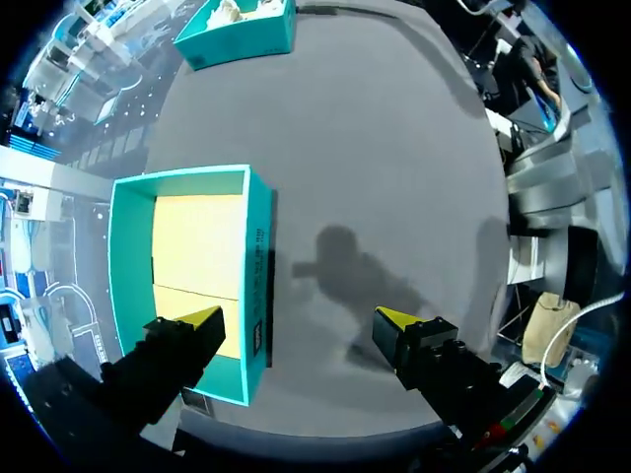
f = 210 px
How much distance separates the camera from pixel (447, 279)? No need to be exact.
approx. 37cm
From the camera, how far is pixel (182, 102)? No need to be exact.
approx. 40cm
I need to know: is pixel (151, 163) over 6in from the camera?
yes
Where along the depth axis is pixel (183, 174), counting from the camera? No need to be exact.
approx. 26cm
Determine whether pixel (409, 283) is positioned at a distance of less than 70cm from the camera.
yes
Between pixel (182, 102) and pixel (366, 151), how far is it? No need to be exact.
approx. 50cm
